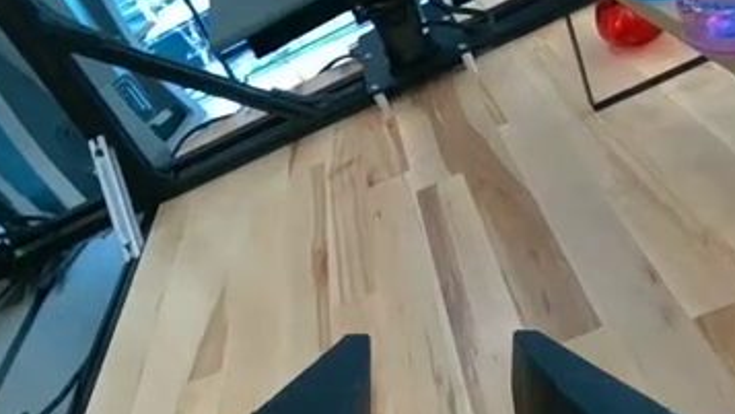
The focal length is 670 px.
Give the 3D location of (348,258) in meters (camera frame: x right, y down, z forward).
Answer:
(-0.015, 0.044, 0.562)

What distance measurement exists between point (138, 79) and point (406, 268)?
1.769 feet

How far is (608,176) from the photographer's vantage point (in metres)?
0.495

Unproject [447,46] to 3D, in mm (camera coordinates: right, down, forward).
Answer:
(91, -180, 763)

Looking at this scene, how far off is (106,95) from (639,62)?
0.581 m

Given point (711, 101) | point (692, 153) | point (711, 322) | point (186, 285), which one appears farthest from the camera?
point (186, 285)

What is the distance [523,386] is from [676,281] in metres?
0.336

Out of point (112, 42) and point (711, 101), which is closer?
point (711, 101)

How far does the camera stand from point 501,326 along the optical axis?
0.422 meters

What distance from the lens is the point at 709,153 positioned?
1.527ft

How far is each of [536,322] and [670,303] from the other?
0.079 m

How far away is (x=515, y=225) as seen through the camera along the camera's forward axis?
49.6cm

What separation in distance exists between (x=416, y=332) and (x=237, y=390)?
14.3cm

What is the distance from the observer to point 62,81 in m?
0.756

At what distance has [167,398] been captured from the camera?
20.32 inches

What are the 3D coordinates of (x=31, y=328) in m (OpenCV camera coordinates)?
(-1.397, 0.509, 2.773)

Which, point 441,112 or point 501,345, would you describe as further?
point 441,112

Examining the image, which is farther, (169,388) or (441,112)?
(441,112)

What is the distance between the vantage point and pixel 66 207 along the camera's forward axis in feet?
3.023

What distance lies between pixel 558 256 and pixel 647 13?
0.165 meters

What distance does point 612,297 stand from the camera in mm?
400

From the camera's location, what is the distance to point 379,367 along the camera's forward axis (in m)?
0.441

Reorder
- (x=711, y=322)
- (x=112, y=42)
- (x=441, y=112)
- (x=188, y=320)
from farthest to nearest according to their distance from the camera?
(x=112, y=42) → (x=441, y=112) → (x=188, y=320) → (x=711, y=322)
